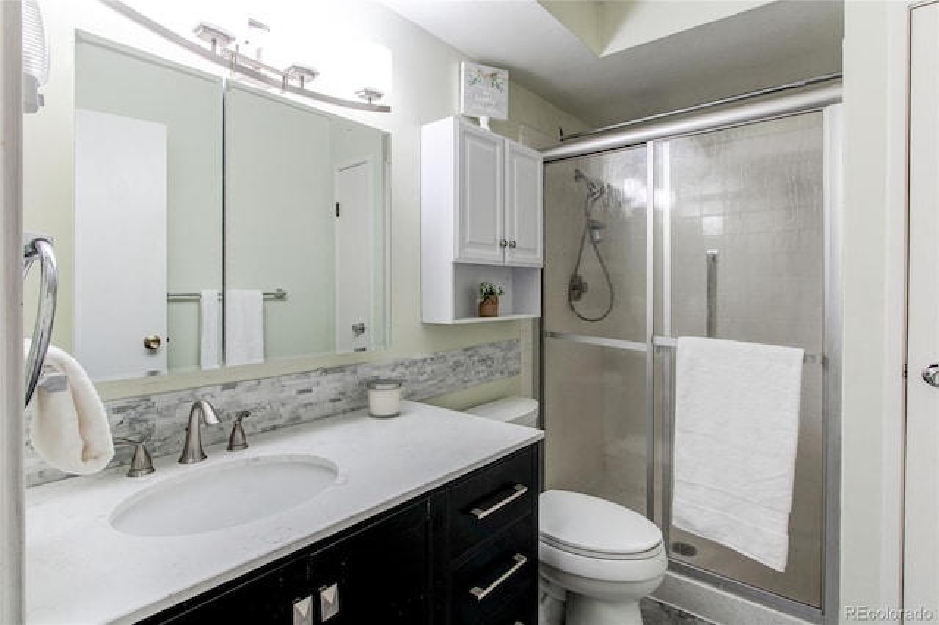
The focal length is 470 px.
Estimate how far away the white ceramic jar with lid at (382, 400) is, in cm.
151.6
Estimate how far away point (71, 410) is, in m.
0.64
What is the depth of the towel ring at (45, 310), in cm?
55.0
